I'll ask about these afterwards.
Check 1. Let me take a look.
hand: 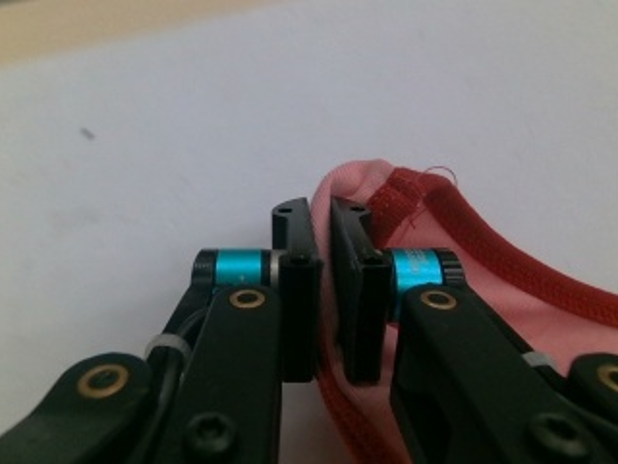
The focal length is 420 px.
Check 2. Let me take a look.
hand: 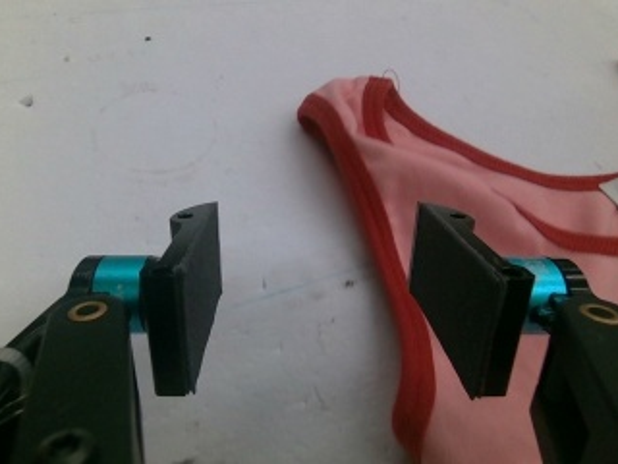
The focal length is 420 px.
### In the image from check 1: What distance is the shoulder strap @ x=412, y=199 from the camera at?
10.0 cm

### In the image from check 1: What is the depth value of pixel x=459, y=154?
16.8 cm

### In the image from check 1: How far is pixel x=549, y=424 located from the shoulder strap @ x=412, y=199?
6.0 cm

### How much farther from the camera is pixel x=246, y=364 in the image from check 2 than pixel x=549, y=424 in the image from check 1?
7.9 cm

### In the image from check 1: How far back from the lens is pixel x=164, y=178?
15.1 cm

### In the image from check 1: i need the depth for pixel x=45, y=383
11.1 cm

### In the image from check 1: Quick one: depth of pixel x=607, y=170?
17.0 cm

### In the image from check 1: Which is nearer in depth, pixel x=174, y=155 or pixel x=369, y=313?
pixel x=369, y=313

